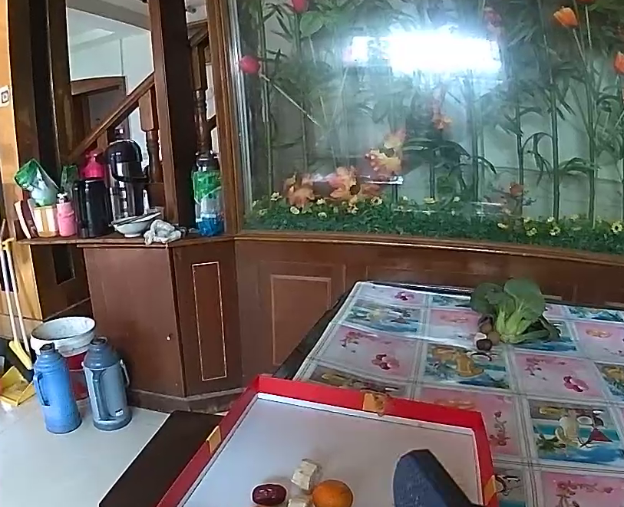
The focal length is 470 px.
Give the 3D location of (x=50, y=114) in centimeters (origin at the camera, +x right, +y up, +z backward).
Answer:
(-116.9, 69.5, -189.9)

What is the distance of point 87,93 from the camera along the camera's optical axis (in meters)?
5.081

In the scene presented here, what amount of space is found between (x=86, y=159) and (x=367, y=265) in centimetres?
131.4

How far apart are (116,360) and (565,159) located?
69.92 inches

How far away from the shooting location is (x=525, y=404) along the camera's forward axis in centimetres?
51.8

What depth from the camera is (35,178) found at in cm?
168.7

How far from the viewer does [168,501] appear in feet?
1.000

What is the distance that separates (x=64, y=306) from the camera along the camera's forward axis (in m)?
1.985

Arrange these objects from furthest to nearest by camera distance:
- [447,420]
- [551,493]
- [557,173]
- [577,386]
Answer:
[557,173], [577,386], [447,420], [551,493]

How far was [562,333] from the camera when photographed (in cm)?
73.1

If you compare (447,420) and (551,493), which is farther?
(447,420)

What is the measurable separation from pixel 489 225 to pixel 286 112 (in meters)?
0.793

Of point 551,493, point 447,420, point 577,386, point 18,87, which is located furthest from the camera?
point 18,87

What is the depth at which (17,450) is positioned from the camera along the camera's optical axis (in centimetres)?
138.5

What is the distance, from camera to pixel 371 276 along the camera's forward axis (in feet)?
5.173

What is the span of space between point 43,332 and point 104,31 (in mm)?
4297

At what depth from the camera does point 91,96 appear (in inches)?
206.16

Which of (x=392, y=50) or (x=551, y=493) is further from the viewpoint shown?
(x=392, y=50)

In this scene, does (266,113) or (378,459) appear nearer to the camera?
(378,459)

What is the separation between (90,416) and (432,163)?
63.63 inches

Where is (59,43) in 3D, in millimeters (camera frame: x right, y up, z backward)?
(-1147, 1086, -1916)

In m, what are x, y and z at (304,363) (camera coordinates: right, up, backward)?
(-0.008, -0.141, -0.597)

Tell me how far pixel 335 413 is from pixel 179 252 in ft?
4.016
